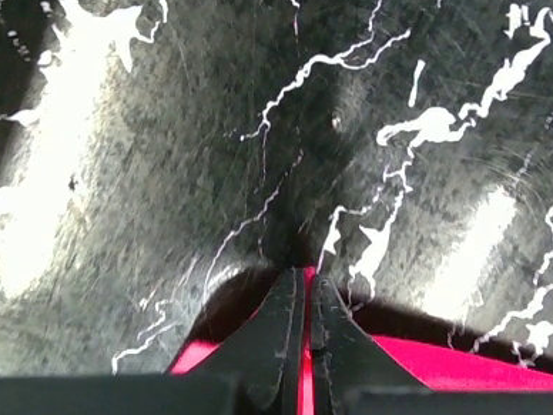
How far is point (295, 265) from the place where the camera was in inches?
6.15

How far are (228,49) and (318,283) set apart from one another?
2.45 inches

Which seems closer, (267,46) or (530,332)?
(267,46)

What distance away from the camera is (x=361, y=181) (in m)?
0.147

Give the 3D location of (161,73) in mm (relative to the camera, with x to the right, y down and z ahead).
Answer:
(-27, -32, 134)

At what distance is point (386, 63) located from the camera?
0.135 meters

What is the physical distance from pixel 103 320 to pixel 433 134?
0.105m

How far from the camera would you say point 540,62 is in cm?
13.7

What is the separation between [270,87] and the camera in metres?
0.136

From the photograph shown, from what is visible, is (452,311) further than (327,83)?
Yes

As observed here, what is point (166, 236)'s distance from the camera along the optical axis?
150 millimetres

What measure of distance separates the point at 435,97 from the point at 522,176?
35 mm

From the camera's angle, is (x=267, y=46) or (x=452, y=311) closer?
(x=267, y=46)

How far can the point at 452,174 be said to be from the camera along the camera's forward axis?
0.484 ft

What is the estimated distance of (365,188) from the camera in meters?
0.148

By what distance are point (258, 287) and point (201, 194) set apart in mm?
32

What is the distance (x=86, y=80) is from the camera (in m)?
0.133

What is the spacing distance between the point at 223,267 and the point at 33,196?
0.169 feet

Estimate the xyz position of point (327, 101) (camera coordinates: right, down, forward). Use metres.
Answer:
(0.013, -0.026, 0.138)

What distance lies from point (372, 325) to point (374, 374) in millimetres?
19

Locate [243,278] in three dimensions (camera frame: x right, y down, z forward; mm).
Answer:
(-9, 20, 157)
